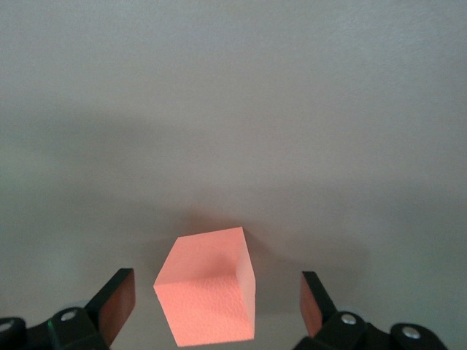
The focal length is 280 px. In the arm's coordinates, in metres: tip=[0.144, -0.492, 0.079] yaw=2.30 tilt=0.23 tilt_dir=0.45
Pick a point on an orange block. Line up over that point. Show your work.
Orange block: at (209, 286)
Spot straight below the gripper: (220, 273)
Offset right in the picture ~ -0.007 m
Offset up in the picture ~ -0.006 m
Picture right, in the arm's axes = (cos(yaw), sin(yaw)) = (cos(2.30), sin(2.30)) = (-0.666, 0.746)
Picture up, in the arm's axes = (-sin(yaw), cos(yaw)) = (-0.746, -0.666)
Move = offset right * picture right + offset up * picture up = -0.007 * (-0.666, 0.746) + (-0.006) * (-0.746, -0.666) = (0.009, -0.001) m
New position = tip + move = (0.144, -0.492) + (0.009, -0.001) = (0.153, -0.493) m
Length of the move = sqrt(0.009**2 + (-0.001)**2) = 0.009 m
Lined up to begin with (within 0.02 m)? 0.009 < 0.02, so yes
